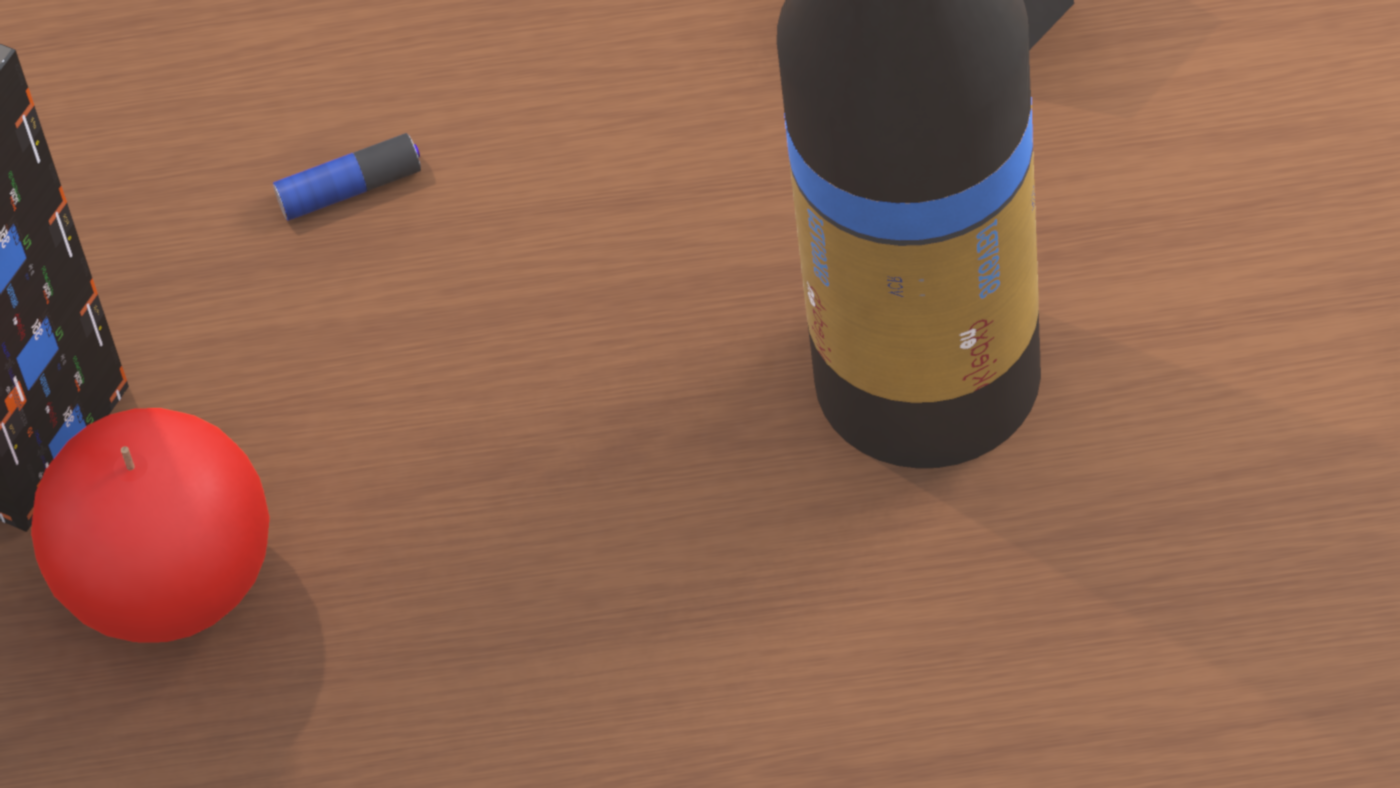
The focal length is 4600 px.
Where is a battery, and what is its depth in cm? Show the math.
Location: (347, 176)
Endpoints: (278, 202), (418, 150)
Span in pixels = sqrt((418 - 278)^2 + (202 - 150)^2) = 149 px
Physical span ≈ 5.2 cm
Distance from the camera = focal length * physical span / span in pixels = 4600 * 5.2 / 149 = 160.5 cm
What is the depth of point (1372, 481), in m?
1.501
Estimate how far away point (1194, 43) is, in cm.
160.6
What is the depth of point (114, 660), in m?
1.503
